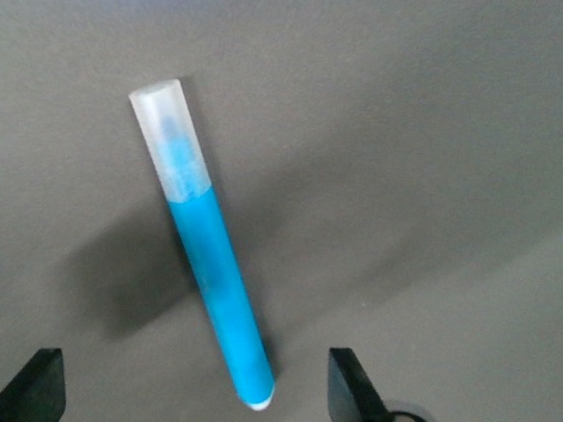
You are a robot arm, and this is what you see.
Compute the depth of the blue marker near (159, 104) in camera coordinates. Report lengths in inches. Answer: 5.6 in
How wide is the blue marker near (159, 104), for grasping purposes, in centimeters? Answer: 1.5 cm
